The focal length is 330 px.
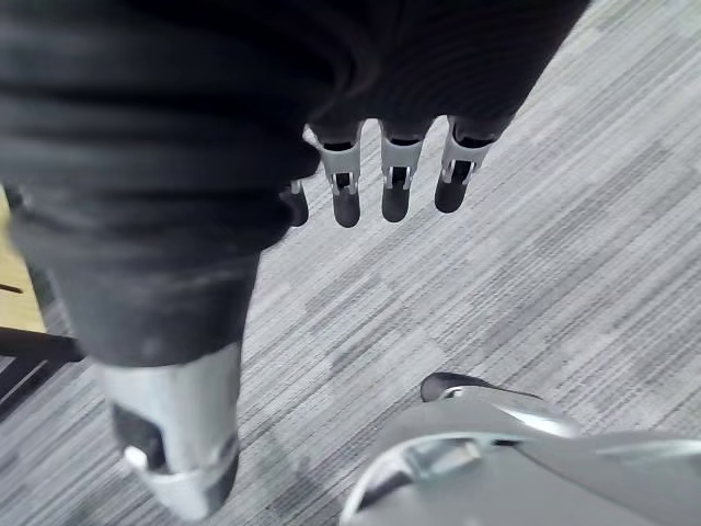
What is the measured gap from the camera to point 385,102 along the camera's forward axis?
3.13 inches

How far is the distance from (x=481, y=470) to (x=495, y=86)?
17.0cm

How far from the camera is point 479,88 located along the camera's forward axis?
77mm

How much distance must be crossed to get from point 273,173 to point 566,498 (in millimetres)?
164

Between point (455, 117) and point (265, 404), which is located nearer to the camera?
point (455, 117)

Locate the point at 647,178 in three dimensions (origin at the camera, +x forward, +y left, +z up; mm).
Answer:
(587, -549, 176)

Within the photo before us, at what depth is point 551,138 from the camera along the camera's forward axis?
0.659 m

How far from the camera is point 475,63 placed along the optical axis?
6.9 cm

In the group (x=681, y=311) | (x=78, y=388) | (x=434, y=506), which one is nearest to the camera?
(x=434, y=506)

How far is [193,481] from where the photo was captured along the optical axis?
7.1cm

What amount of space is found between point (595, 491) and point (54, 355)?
1.027 m

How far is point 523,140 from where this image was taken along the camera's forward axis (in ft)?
2.215

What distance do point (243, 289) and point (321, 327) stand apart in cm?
62.9

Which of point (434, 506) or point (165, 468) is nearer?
point (165, 468)

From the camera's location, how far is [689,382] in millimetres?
485

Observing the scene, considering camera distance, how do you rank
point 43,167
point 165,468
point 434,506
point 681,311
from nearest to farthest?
1. point 43,167
2. point 165,468
3. point 434,506
4. point 681,311

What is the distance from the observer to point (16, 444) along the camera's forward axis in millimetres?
828

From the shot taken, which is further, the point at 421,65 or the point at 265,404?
the point at 265,404

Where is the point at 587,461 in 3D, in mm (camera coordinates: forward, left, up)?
(155, -116, -88)

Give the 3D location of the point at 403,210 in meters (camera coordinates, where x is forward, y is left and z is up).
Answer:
(0.191, -0.036, 0.038)

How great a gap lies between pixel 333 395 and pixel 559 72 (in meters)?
0.817

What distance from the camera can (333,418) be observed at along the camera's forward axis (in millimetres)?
624

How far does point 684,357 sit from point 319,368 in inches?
23.46
